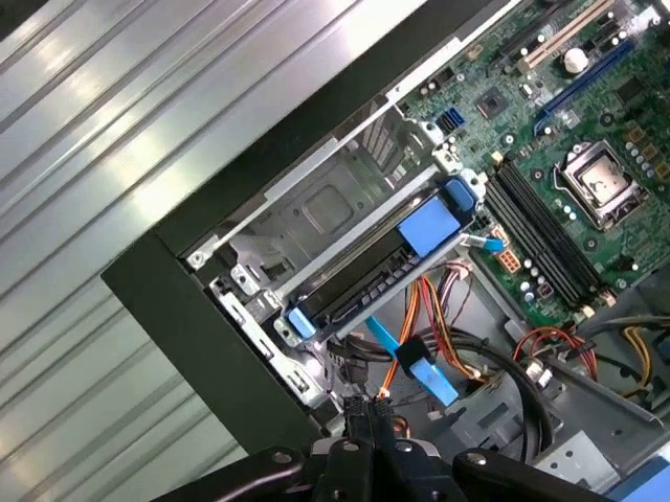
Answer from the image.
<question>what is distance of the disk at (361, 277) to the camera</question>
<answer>Somewhere near 223 millimeters.</answer>
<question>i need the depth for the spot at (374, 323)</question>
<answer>Its depth is about 272 millimeters.</answer>
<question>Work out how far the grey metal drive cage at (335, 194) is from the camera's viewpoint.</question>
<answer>Close to 373 millimeters.</answer>
